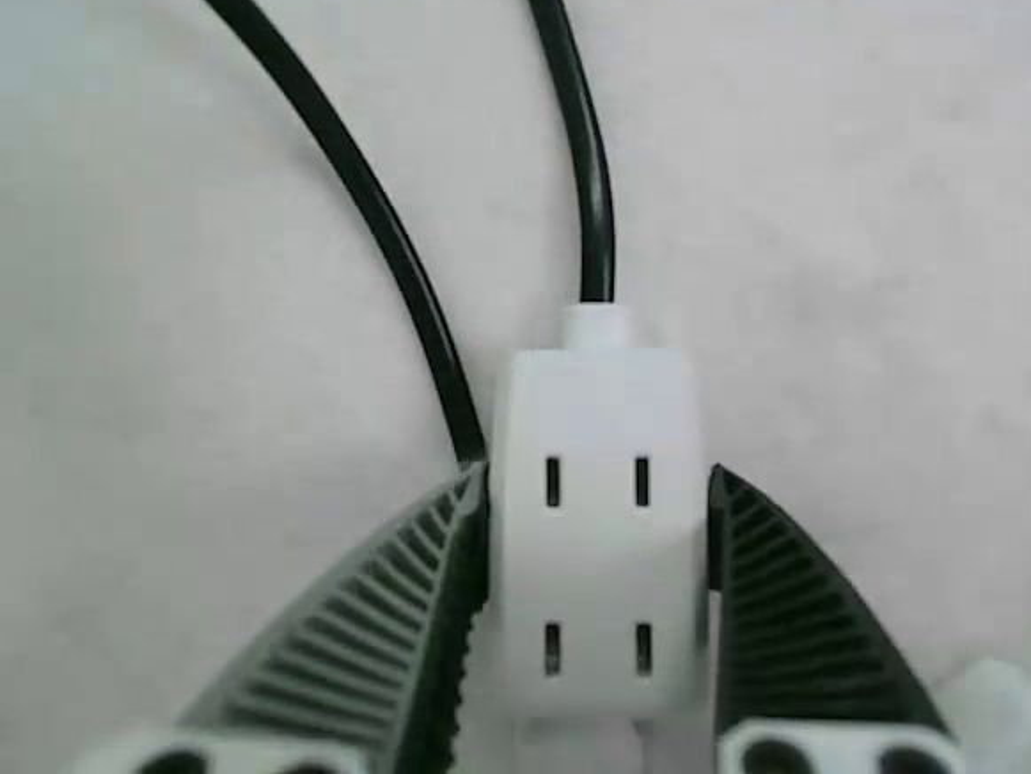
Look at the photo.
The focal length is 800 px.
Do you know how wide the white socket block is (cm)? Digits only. 2.9
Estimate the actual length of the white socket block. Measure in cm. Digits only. 5.6
